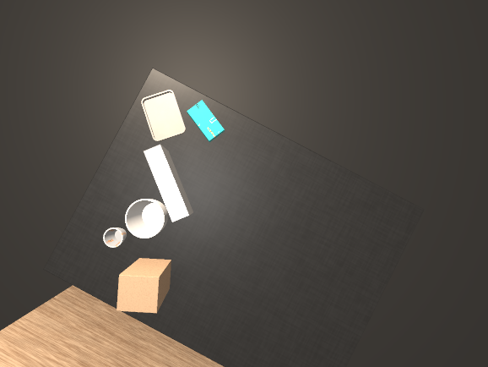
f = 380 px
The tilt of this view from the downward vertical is 4°.
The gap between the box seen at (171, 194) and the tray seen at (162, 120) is 2.9 cm.
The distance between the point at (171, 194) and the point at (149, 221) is 16.7 cm.
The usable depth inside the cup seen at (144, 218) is 13.0 cm.
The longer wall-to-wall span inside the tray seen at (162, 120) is 11.0 cm.
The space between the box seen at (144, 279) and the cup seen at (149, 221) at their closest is 6.7 cm.
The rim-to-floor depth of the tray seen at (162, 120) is 1.6 cm.
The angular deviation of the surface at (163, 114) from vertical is 90°.
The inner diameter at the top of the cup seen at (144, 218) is 8.1 cm.
